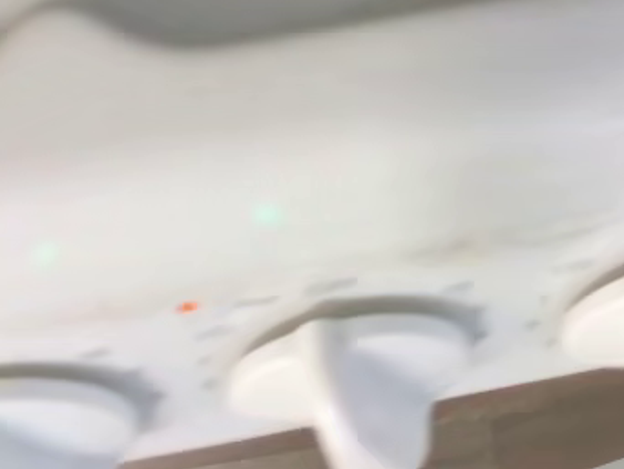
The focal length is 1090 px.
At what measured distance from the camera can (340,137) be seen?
0.168 meters

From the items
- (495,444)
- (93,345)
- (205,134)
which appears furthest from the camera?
(495,444)

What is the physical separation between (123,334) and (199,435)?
0.202ft

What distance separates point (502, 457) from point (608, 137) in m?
0.958

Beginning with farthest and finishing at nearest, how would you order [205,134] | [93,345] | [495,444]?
[495,444], [93,345], [205,134]

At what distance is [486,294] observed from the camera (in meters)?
0.214

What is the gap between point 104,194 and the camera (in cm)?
16.8

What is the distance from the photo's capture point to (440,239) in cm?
18.9

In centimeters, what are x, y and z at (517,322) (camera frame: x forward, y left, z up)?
(22.9, -4.3, -1.9)

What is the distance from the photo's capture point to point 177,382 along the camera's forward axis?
229 mm

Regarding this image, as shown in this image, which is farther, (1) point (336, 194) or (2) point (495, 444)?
(2) point (495, 444)

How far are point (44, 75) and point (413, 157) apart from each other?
2.25 inches

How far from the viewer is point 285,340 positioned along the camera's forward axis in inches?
8.10

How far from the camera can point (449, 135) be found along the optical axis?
16.9 centimetres

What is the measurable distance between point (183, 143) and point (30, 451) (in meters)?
0.084

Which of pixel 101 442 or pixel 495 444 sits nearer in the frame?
pixel 101 442

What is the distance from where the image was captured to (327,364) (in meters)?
0.200

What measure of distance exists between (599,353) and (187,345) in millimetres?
87

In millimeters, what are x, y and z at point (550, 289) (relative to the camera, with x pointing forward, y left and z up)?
(216, -48, -11)

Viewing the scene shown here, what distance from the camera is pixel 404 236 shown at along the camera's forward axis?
7.30 inches

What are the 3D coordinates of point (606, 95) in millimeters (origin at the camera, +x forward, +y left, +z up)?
(168, -46, 22)

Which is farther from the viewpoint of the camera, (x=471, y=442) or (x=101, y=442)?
(x=471, y=442)

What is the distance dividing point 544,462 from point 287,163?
980 millimetres
